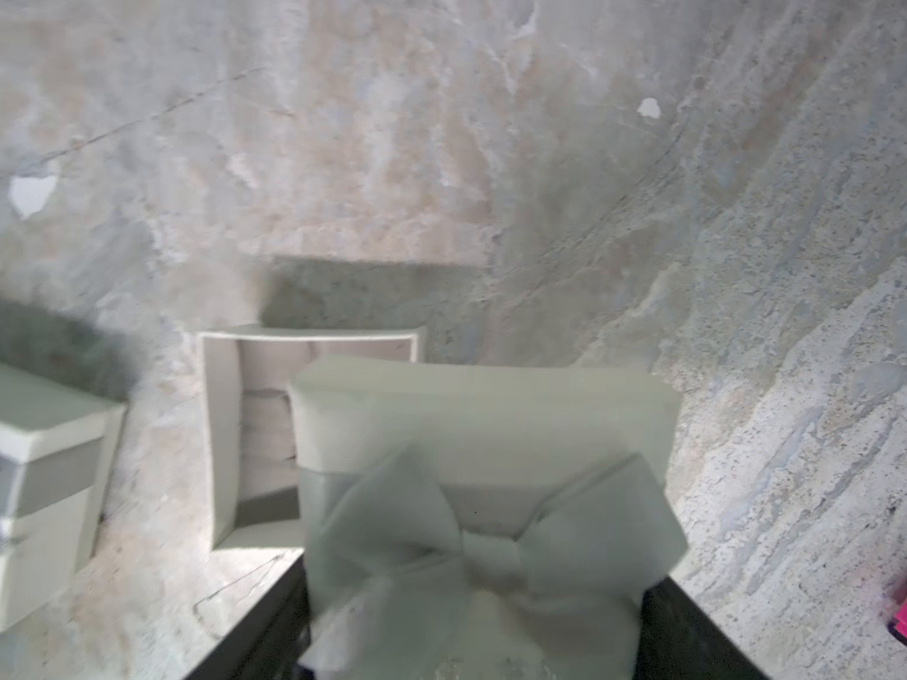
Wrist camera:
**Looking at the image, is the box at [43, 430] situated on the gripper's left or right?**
left

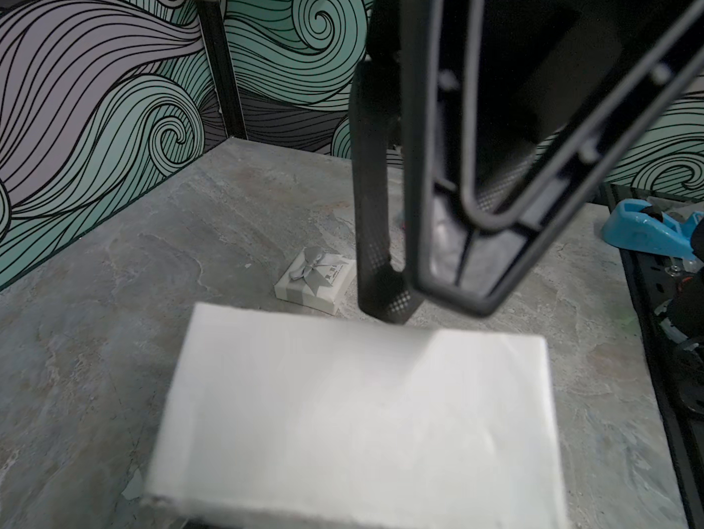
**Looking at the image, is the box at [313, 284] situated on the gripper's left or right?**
left

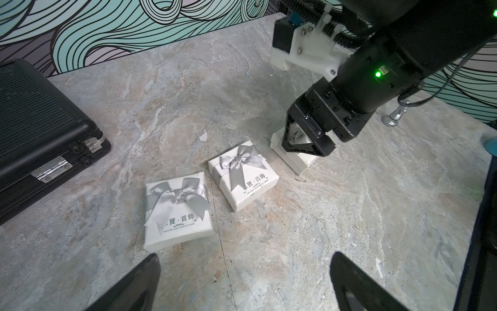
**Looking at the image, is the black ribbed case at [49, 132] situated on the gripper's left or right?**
left

